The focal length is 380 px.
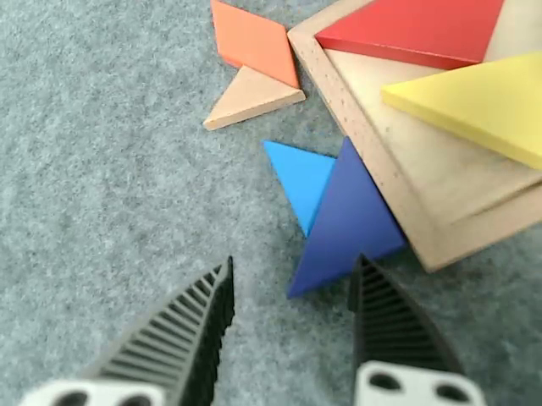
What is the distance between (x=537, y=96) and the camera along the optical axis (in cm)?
12.2

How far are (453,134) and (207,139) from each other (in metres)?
0.097

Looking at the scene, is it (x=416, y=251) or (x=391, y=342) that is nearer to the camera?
(x=391, y=342)

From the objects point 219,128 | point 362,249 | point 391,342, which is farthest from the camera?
point 219,128

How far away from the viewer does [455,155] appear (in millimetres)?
134

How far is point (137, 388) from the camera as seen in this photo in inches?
2.79

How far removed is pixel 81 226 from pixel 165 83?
0.077m

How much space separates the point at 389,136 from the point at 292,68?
0.050 m

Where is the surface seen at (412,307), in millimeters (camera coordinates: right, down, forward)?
(40, 29, 102)

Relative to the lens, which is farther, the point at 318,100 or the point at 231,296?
the point at 318,100

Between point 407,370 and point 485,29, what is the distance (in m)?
0.120

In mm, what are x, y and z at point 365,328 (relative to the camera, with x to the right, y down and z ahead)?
(26, 33, 97)

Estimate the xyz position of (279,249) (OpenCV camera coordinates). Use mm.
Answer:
(6, 19, 148)

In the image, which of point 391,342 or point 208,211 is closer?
point 391,342

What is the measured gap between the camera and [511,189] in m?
0.126

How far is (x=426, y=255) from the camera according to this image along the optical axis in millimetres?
128

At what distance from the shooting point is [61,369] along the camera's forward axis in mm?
163

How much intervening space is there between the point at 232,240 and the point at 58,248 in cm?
8.6

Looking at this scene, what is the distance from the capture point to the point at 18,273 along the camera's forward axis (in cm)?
18.2

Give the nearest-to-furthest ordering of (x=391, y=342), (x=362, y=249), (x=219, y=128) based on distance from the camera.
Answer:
(x=391, y=342)
(x=362, y=249)
(x=219, y=128)

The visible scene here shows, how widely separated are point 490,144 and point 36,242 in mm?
194

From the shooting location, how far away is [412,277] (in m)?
0.131

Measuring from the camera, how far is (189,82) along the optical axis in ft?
0.591
